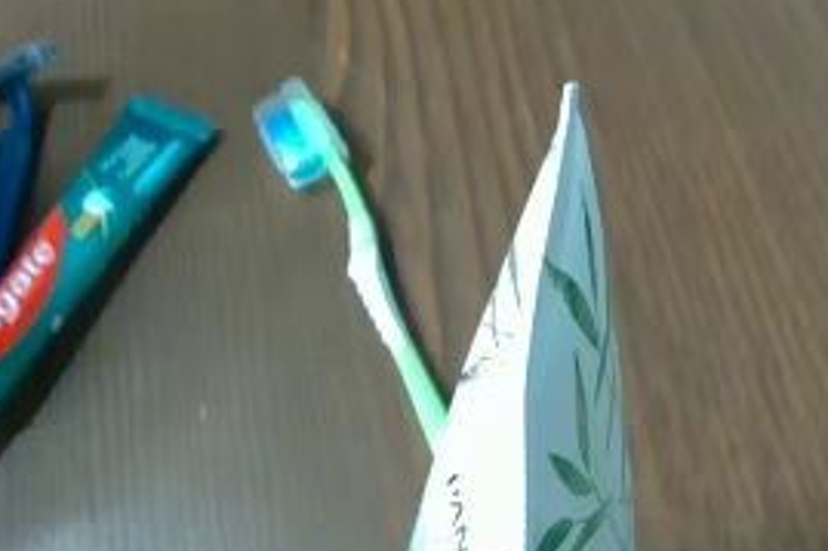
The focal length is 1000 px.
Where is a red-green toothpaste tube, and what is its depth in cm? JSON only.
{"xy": [149, 149], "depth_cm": 34.9}
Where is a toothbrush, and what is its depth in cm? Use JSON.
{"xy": [293, 121], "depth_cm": 35.3}
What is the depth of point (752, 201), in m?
0.355
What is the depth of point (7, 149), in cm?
35.3
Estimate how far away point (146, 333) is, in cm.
32.8
